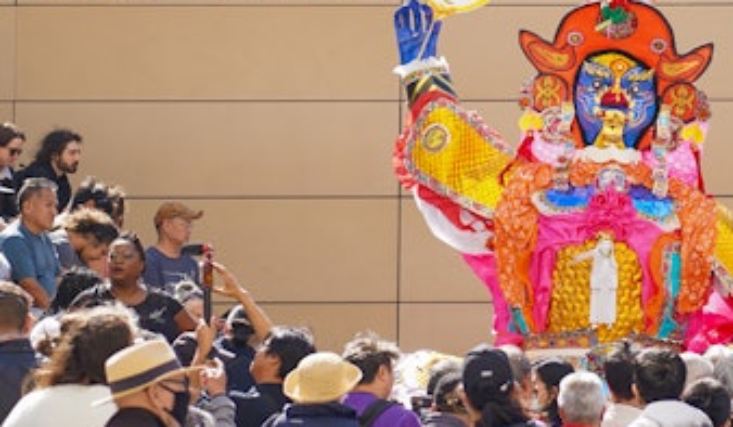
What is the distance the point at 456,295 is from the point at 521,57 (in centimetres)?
185

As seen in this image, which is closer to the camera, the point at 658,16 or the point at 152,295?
the point at 152,295

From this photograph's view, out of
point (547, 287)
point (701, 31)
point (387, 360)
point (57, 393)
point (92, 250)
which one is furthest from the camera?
point (701, 31)

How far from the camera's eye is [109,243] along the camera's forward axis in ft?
39.7

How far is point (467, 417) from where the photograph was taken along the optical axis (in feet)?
30.0

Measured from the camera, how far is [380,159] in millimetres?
19829

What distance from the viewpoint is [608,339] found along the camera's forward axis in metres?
14.5

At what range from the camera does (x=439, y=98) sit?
602 inches

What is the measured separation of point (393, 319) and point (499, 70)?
2.03 meters

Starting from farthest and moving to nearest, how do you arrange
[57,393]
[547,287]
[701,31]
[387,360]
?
[701,31] → [547,287] → [387,360] → [57,393]

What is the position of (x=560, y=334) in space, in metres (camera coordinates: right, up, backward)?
(1.07, -0.67, -14.52)

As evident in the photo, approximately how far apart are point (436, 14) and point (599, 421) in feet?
19.6

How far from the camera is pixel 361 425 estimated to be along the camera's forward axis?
10037 mm

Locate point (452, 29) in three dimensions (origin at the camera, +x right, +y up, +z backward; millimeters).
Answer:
(641, 1380, -19718)

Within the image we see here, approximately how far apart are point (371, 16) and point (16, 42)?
2680 mm

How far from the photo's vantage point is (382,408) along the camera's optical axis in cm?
1010

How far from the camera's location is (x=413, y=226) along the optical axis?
19794mm

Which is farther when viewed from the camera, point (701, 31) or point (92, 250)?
point (701, 31)

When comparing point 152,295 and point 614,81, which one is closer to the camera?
point 152,295

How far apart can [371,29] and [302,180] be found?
1256 millimetres

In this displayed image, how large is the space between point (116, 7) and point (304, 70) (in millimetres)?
1499

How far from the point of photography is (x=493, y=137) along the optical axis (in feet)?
50.2

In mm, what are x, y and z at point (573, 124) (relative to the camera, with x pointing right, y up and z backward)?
(1157, 497, -14703)
